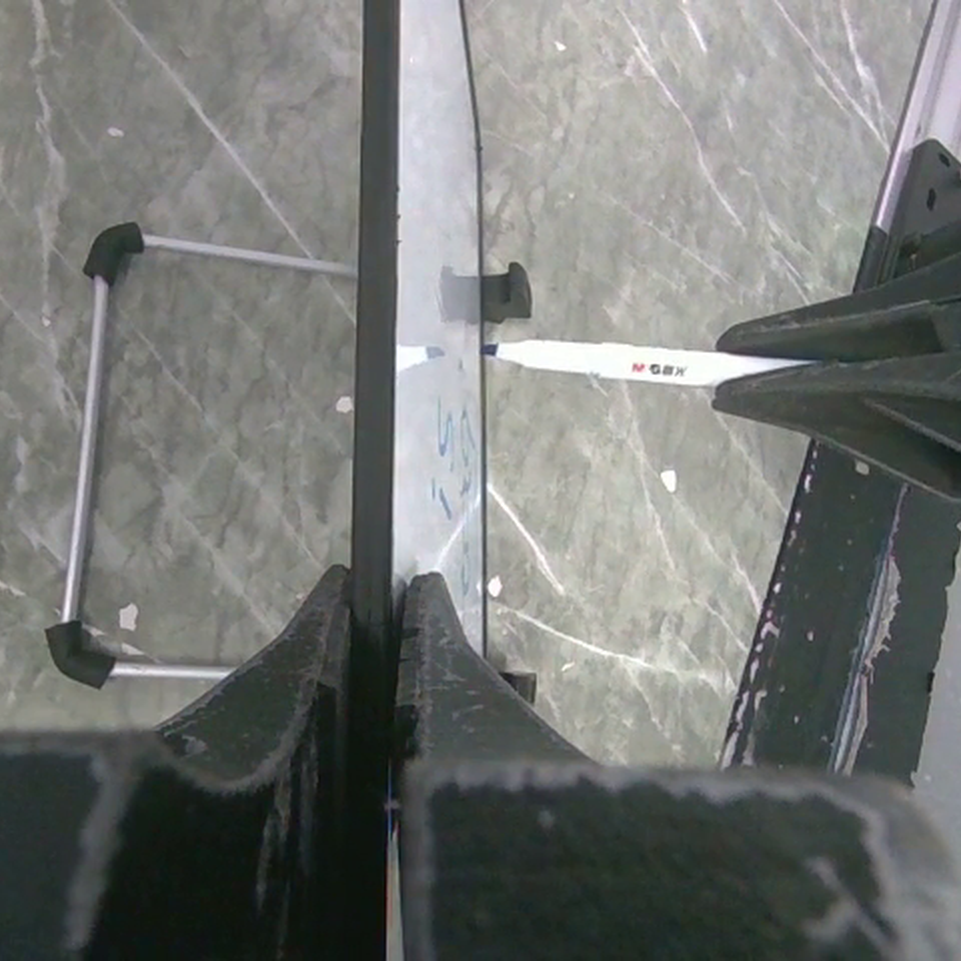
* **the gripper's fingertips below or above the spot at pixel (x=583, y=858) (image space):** above
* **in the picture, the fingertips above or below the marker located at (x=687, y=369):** below
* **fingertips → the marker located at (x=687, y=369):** 130 mm
